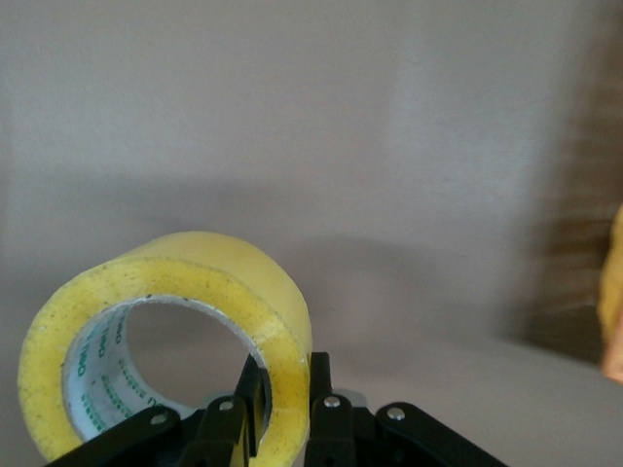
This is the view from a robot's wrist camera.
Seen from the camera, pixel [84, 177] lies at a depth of 313 millimetres.
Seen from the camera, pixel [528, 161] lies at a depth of 284 millimetres.
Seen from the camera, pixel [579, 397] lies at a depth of 306 millimetres.
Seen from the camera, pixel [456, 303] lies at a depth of 304 millimetres.
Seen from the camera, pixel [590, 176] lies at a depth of 279 millimetres.
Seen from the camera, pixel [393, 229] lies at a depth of 301 millimetres.
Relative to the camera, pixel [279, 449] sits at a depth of 139 millimetres.
